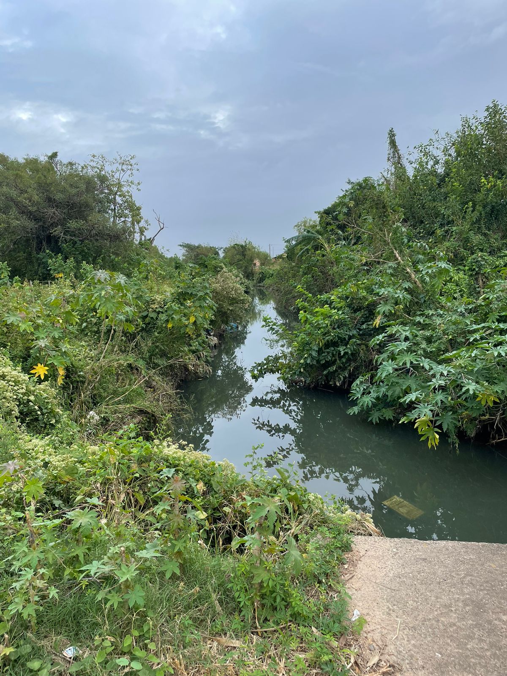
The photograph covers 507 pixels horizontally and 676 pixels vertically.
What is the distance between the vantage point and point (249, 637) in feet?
6.60

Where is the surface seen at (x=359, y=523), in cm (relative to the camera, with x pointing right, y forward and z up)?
(88, 331, -154)

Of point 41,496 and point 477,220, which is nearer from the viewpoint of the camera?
point 41,496

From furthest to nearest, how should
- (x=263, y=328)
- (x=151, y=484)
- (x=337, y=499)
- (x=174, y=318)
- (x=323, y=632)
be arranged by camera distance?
(x=263, y=328) → (x=174, y=318) → (x=337, y=499) → (x=151, y=484) → (x=323, y=632)

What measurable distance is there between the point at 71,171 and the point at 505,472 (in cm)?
1535

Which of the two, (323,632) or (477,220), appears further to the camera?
(477,220)

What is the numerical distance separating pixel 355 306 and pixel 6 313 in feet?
18.8

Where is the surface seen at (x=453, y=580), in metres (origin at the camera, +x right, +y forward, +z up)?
(1.26, 2.51, -1.52)

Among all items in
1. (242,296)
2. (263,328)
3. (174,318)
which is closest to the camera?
(174,318)

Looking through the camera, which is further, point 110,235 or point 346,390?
point 110,235

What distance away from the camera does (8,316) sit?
459 centimetres

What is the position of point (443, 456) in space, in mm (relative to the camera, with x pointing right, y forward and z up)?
(2498, 5250, -1559)

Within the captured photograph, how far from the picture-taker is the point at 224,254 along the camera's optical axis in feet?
146

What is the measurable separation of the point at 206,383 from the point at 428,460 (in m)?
6.01

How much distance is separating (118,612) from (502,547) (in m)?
2.65

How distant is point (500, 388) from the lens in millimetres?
4148

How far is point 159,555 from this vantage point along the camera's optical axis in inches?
79.4

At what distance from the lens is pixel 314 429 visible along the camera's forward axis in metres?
6.82

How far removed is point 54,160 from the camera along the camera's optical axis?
14641mm

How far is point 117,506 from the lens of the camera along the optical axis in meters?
2.64

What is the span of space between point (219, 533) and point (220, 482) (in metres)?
0.38

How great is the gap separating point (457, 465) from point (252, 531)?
3390 mm

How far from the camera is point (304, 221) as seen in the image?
36.4m
